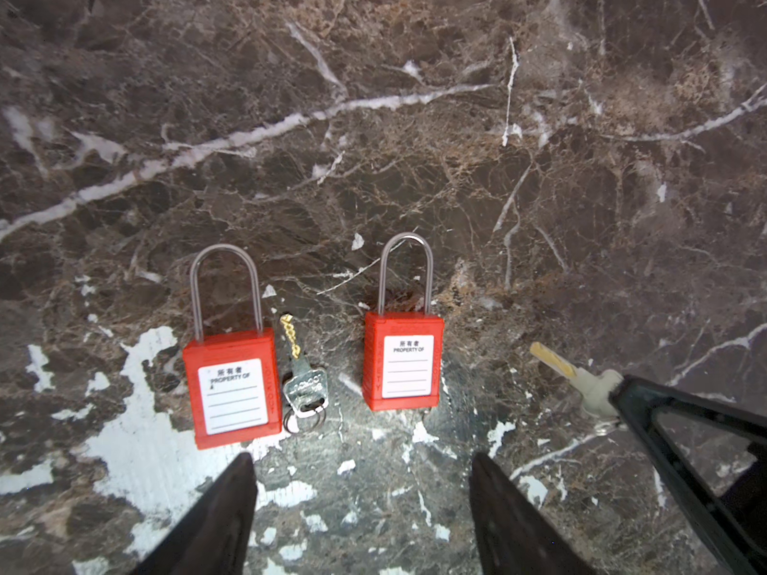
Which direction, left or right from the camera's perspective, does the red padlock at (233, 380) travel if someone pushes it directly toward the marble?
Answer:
right
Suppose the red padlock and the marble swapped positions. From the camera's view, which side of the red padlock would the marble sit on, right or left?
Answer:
left
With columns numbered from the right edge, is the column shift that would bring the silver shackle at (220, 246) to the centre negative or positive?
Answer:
negative
